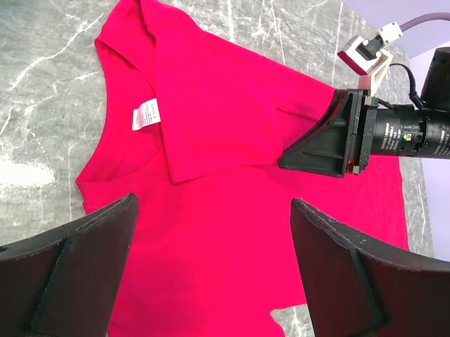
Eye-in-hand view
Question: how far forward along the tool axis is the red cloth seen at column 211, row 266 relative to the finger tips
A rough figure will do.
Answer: about 4 cm

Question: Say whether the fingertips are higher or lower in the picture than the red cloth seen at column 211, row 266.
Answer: higher

